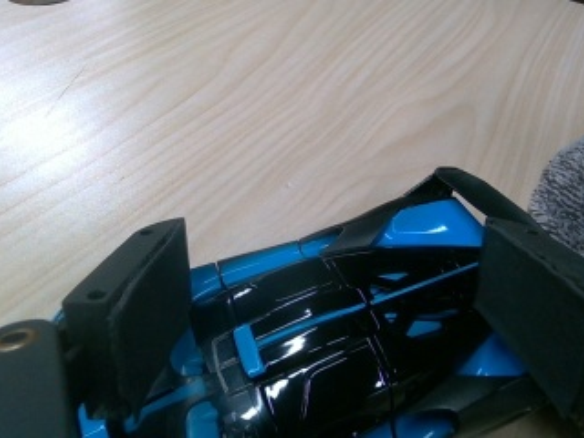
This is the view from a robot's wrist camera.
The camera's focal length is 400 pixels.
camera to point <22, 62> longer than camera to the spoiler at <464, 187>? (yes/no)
yes
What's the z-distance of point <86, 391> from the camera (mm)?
approx. 64 millimeters
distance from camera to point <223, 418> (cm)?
approx. 7.3 centimeters
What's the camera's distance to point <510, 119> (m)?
approx. 0.203 meters
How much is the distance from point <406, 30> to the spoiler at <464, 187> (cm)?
approx. 19.3 centimeters
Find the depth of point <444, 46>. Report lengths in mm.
approx. 248 millimeters
